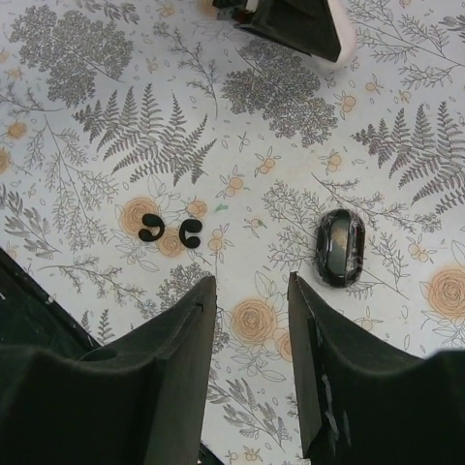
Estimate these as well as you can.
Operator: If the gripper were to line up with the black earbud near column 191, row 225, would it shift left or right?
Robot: left
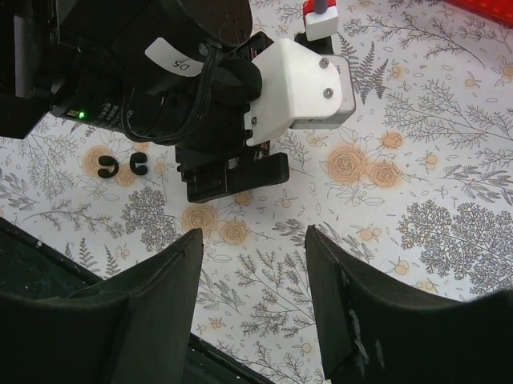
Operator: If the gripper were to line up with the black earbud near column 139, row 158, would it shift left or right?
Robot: left
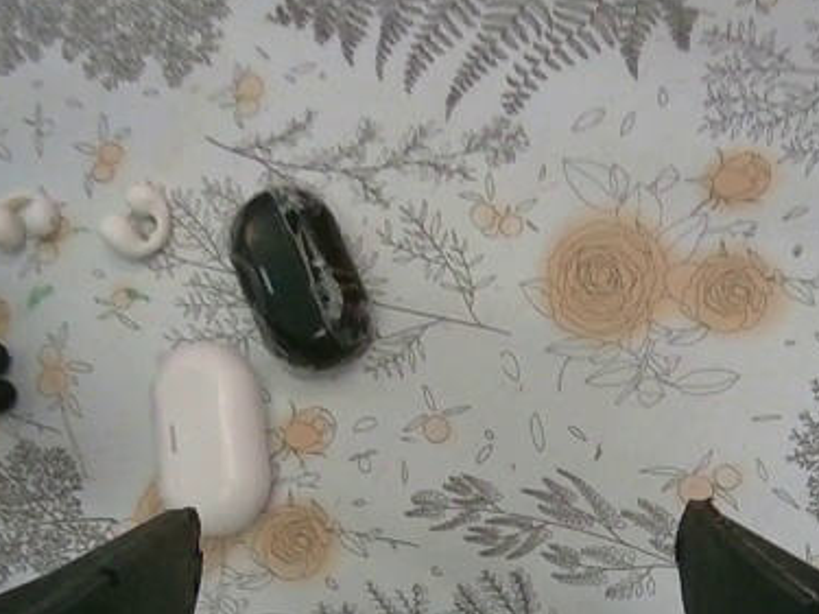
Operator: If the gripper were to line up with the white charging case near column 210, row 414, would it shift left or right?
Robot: left
